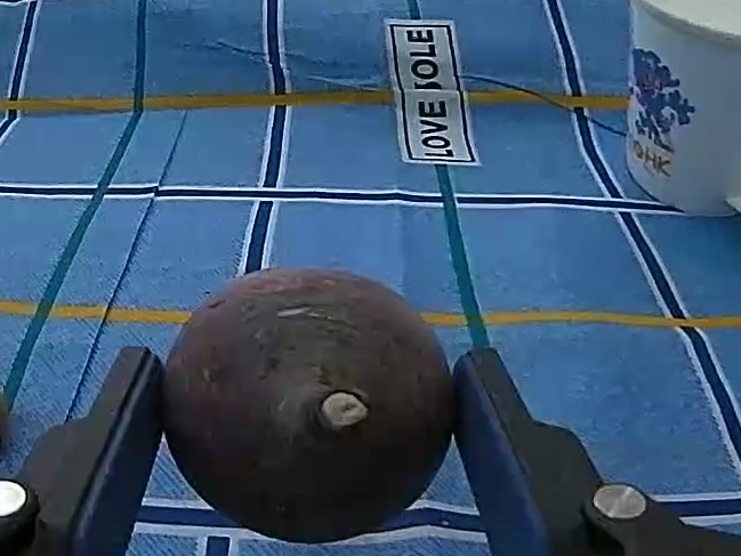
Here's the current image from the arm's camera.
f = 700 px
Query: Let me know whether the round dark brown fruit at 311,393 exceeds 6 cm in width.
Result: No
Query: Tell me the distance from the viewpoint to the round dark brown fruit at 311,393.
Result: About 9.8 cm
